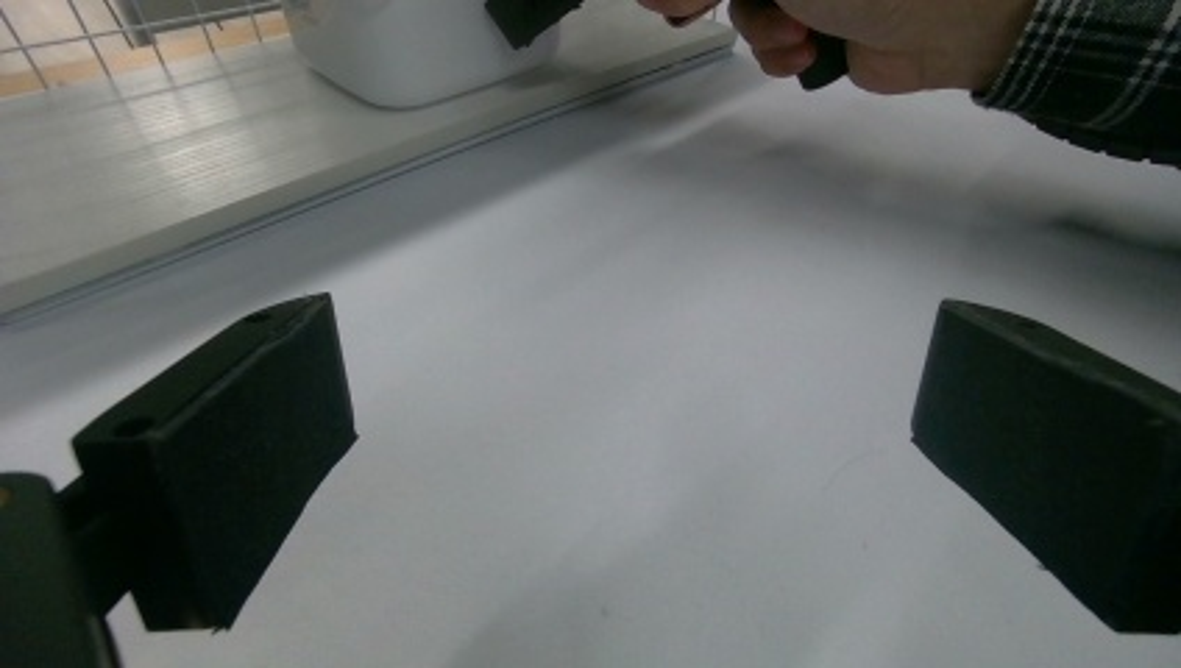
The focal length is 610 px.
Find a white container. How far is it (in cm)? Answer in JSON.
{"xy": [408, 51], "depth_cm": 25.8}
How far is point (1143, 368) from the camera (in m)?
0.20
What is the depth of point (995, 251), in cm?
24.8
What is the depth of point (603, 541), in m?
0.15
